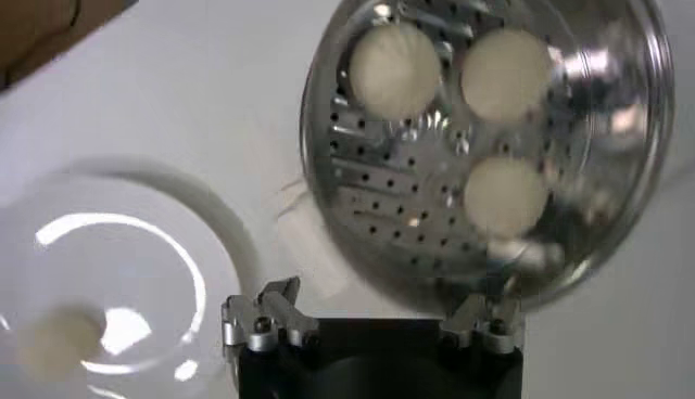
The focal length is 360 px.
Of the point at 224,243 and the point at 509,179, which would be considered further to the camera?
the point at 224,243

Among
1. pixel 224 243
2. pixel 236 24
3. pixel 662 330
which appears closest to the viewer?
pixel 236 24

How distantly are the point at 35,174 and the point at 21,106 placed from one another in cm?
7.5

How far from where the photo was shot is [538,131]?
1.128 feet

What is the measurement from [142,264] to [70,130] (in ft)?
0.581

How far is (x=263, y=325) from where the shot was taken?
14.7 cm

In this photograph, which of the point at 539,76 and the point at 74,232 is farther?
the point at 74,232

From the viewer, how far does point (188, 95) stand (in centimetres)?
42.1

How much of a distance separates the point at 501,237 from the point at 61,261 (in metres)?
0.508

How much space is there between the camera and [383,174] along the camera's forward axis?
32.9 centimetres

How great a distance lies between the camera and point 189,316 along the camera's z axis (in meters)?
0.470

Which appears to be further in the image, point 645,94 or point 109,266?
point 109,266

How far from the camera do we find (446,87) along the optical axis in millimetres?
321

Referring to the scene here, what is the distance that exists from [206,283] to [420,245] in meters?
0.285

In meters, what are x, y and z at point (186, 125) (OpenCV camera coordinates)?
(-0.199, -0.092, 0.427)

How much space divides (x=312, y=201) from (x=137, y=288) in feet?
1.078

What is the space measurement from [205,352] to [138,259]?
15.3 centimetres

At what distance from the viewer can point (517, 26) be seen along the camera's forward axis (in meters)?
0.320

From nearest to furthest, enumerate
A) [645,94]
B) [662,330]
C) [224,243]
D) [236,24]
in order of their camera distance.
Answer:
[645,94] → [236,24] → [224,243] → [662,330]

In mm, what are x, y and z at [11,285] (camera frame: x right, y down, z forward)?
(-412, 102, 428)

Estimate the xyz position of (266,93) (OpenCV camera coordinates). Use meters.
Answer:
(-0.104, -0.131, 0.435)

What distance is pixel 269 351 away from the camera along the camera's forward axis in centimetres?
14.0

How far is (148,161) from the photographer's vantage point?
0.428 meters
